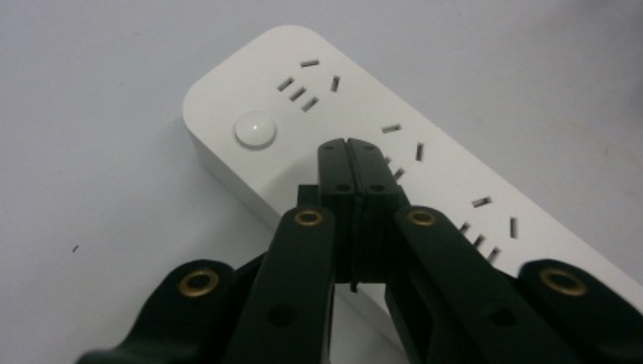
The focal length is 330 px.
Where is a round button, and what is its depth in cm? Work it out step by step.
Position in the image: (255, 128)
Opposite edges: (235, 131), (275, 131)
Size in pixels = 275 − 235 = 40 px
True size ≈ 1.4 cm
Distance = focal length × true size / size in pixels = 330 × 1.4 / 40 = 11.5 cm
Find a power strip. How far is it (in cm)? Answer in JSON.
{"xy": [288, 96], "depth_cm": 12.7}
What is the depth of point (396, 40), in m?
0.184
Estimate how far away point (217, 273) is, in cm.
6.3
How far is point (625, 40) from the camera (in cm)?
20.4
